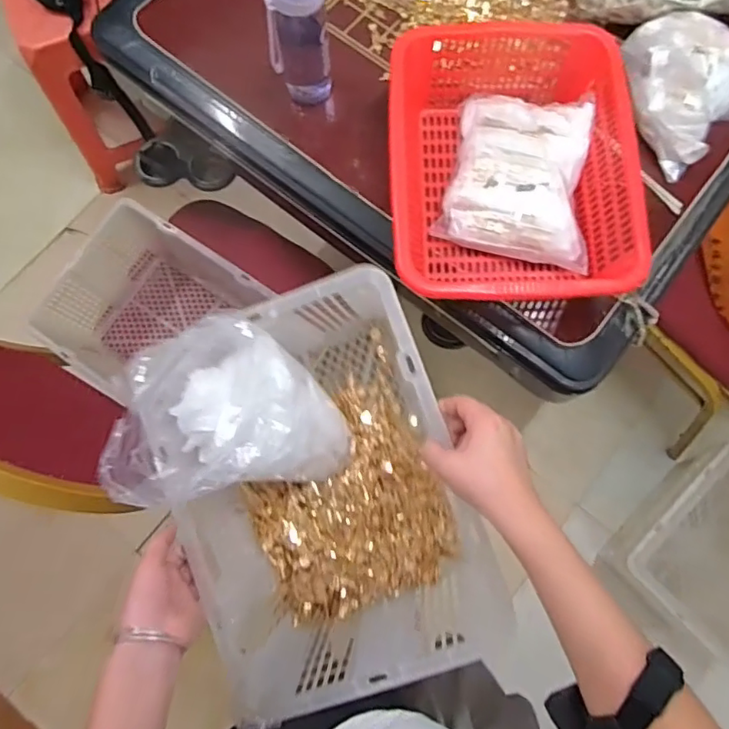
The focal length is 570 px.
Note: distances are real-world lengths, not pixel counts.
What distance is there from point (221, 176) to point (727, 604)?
1473mm

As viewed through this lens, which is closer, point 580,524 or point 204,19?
point 204,19

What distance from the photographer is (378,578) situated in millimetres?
686

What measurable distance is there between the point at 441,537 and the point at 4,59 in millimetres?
2105

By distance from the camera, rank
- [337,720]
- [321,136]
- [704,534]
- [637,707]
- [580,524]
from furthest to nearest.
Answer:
[580,524] → [704,534] → [321,136] → [337,720] → [637,707]

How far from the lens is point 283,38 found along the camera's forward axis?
807 millimetres

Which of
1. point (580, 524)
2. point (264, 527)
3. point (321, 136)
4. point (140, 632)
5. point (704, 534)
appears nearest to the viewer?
point (140, 632)

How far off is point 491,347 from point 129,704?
2.063 ft

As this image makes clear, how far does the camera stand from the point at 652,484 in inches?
58.61

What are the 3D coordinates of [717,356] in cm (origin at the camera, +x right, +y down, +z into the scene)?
(78.4, -1.8, 126.3)

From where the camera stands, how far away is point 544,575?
44.4 cm

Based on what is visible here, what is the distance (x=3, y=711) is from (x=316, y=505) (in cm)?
116.8

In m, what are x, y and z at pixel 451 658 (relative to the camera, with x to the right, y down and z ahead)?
(0.082, 0.279, 0.548)

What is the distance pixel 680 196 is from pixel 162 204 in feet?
4.423

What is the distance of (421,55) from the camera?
781 mm

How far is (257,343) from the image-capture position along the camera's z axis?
0.539 meters

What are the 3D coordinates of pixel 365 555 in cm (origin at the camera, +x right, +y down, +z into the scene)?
(0.2, 22.7, 68.6)

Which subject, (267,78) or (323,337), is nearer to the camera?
(323,337)

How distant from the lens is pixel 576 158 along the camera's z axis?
783 mm

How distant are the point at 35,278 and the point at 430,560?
4.870 ft

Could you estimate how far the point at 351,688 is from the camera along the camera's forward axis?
559 mm

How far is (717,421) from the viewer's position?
1.466 meters

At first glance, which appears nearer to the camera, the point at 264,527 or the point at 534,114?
the point at 264,527
